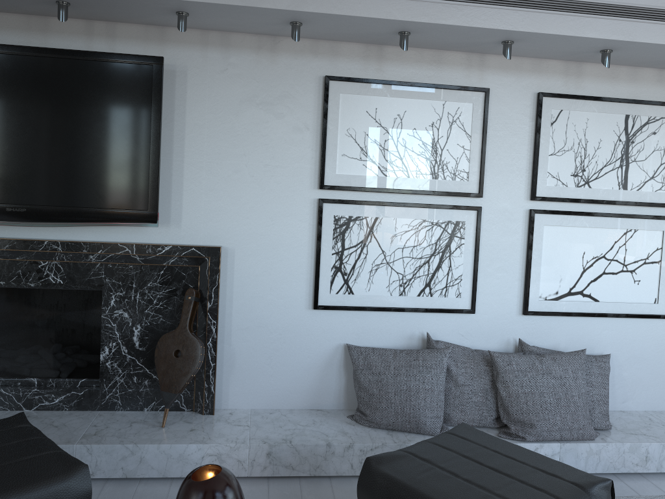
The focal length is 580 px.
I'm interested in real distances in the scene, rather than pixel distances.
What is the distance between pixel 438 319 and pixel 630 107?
141cm

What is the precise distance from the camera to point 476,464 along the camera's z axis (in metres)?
1.76

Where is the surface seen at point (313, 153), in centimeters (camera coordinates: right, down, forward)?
(-9, -34, 268)

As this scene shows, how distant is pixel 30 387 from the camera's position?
2.57 m

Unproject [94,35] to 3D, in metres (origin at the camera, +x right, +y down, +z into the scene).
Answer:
(-1.05, -0.84, 2.53)

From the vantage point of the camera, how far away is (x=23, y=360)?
102 inches

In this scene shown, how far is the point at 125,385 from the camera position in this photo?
2601mm

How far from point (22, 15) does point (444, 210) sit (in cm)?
207

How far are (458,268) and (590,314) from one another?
2.37ft

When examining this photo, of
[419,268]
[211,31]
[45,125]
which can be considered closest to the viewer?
[45,125]

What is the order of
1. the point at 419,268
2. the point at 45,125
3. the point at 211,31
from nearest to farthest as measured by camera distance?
the point at 45,125 → the point at 211,31 → the point at 419,268

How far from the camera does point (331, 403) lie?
2758mm

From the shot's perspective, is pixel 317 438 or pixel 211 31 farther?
pixel 211 31

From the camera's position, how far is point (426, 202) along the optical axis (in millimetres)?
2758

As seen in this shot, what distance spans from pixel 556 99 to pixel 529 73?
181 mm

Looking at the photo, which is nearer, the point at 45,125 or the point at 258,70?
the point at 45,125

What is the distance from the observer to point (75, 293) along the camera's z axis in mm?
2595

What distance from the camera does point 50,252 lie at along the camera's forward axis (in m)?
2.49

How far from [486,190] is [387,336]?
854 mm

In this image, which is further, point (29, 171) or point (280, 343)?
point (280, 343)

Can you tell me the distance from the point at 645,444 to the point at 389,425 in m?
1.14

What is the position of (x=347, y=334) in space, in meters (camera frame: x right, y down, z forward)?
(0.07, 0.52, 2.75)

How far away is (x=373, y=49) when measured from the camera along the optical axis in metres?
2.69
